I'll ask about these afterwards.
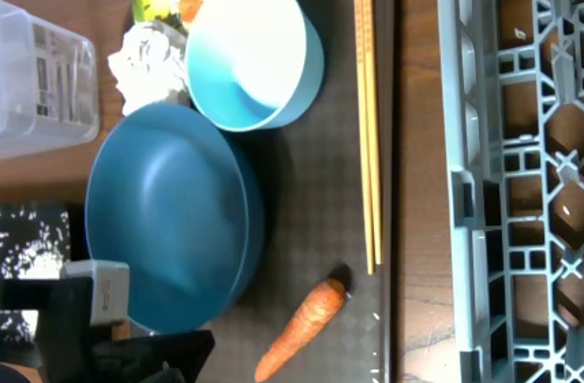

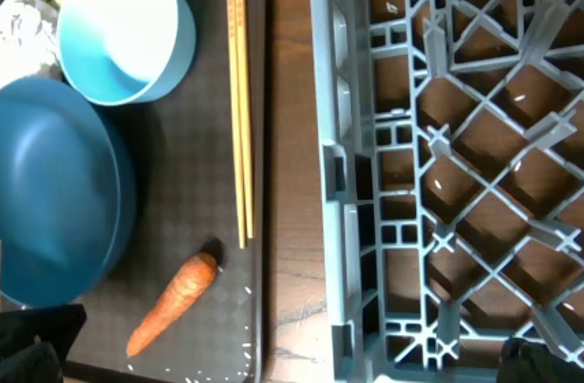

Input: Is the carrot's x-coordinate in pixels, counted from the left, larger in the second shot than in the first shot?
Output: No
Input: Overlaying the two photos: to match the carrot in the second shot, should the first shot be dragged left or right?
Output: Left
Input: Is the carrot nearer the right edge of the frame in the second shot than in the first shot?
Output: No
